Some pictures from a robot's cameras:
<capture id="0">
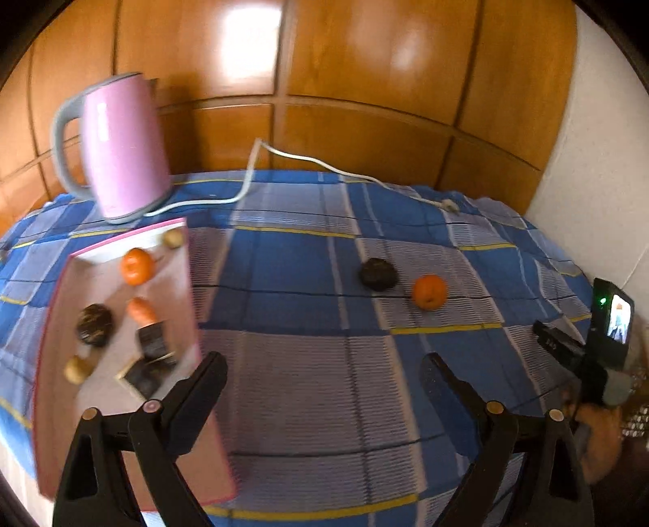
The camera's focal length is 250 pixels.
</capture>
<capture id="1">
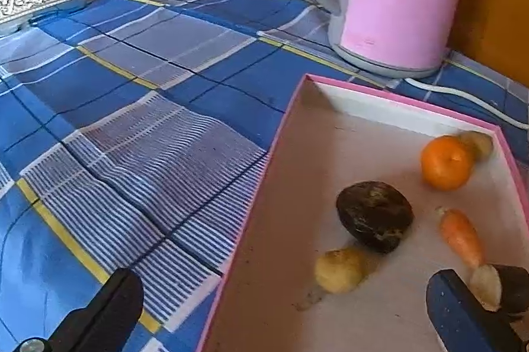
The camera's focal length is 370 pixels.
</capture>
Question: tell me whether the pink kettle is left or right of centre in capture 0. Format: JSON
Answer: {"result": "left"}

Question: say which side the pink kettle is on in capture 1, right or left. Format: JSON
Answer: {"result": "right"}

